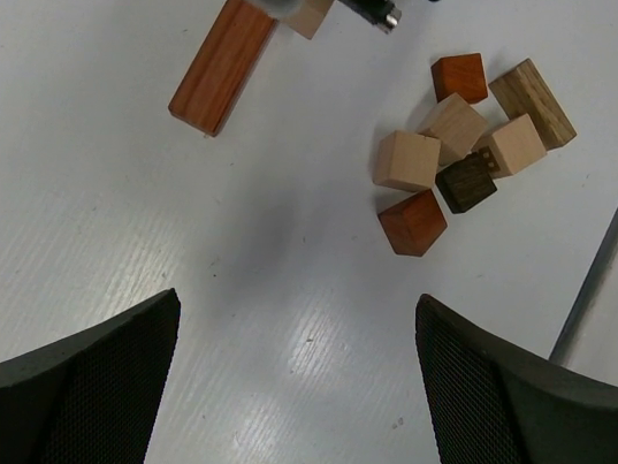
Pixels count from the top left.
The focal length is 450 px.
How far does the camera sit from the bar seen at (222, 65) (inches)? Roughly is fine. About 10 in.
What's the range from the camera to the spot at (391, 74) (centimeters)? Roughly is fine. About 30 cm.
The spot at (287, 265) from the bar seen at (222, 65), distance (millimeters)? About 125 mm.
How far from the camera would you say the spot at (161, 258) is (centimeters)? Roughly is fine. About 27 cm.
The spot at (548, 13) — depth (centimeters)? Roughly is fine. About 32 cm.
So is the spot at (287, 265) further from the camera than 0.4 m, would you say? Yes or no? No.
